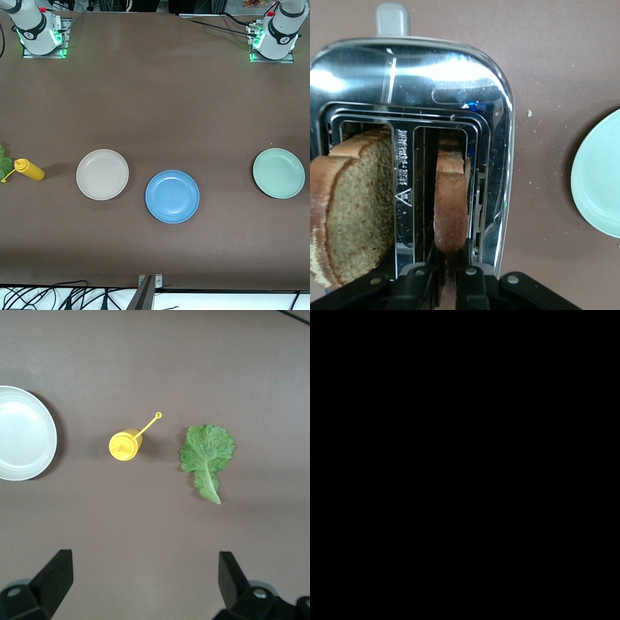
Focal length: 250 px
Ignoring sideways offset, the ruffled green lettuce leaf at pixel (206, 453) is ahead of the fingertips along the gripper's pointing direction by 37.7 centimetres.
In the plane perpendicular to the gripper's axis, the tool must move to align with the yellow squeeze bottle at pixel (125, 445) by 4.8 centimetres to the left and 6.5 centimetres up.
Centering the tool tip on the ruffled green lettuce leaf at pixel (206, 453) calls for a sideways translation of 10.5 centimetres to the right.
